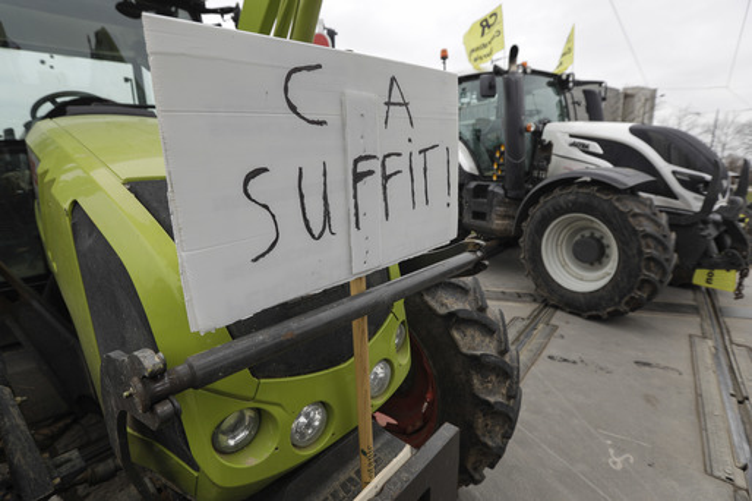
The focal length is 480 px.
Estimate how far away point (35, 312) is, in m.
2.01
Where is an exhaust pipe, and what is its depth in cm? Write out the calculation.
Position in the image: (514, 131)
Edge pixels: (512, 46), (515, 198)
Span in the image = sqrt((515 - 512)^2 + (198 - 46)^2) = 152 px
Physical span ≈ 150.1 cm
Depth = focal length * physical span / span in the image = 480 * 150.1 / 152 = 474.0 cm
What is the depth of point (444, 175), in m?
1.52
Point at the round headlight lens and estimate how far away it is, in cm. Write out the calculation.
Position in the image: (236, 431)
Edge pixels: (214, 448), (258, 412)
Span in the image = sqrt((258 - 214)^2 + (448 - 412)^2) = 57 px
Physical span ≈ 15.4 cm
Depth = focal length * physical span / span in the image = 480 * 15.4 / 57 = 129.7 cm
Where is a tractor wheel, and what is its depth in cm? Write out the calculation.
Position in the image: (458, 375)
Edge pixels: (448, 280), (468, 484)
Span in the image = sqrt((468 - 448)^2 + (484 - 280)^2) = 205 px
Physical span ≈ 81.7 cm
Depth = focal length * physical span / span in the image = 480 * 81.7 / 205 = 191.3 cm
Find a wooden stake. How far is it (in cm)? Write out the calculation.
Position in the image: (363, 388)
Edge pixels: (359, 277), (367, 484)
Span in the image = sqrt((367 - 359)^2 + (484 - 277)^2) = 207 px
Physical span ≈ 61.3 cm
Depth = focal length * physical span / span in the image = 480 * 61.3 / 207 = 142.1 cm
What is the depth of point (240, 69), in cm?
100.4
